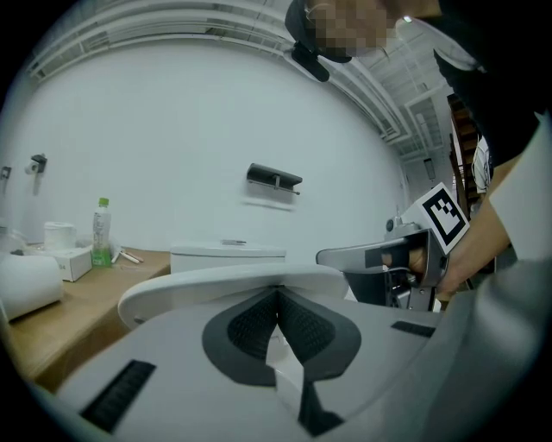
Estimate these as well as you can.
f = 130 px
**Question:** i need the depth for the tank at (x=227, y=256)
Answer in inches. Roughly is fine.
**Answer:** About 14 inches

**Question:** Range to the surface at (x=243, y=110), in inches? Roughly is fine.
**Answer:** About 26 inches

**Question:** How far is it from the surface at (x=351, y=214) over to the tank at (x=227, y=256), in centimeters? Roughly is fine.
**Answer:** About 100 centimeters

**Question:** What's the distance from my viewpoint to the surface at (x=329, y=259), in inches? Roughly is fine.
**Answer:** About 6 inches

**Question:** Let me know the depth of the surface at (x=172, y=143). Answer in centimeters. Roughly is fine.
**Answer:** About 50 centimeters

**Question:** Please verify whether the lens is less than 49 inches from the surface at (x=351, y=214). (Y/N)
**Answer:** Y

